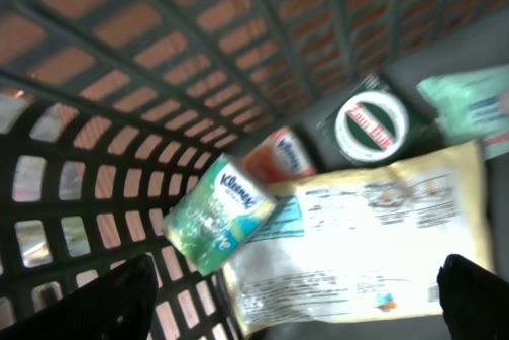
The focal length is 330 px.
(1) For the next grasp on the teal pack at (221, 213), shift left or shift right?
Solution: left
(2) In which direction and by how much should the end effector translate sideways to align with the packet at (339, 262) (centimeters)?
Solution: 3.5 centimeters right
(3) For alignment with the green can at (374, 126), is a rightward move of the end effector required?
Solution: yes
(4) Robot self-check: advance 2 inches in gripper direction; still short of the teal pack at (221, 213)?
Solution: yes
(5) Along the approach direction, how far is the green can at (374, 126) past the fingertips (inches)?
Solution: ~7.0 inches
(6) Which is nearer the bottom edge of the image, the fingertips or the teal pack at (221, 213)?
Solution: the fingertips
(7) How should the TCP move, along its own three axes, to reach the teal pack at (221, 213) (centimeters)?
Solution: 5.0 centimeters left, 6.2 centimeters down, 11.6 centimeters forward
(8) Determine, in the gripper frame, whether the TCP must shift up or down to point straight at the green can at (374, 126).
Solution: down
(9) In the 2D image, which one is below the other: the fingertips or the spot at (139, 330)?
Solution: the spot at (139, 330)
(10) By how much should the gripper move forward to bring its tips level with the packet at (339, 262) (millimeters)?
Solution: ~117 millimeters
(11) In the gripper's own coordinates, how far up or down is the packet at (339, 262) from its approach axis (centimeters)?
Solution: 10.7 centimeters down
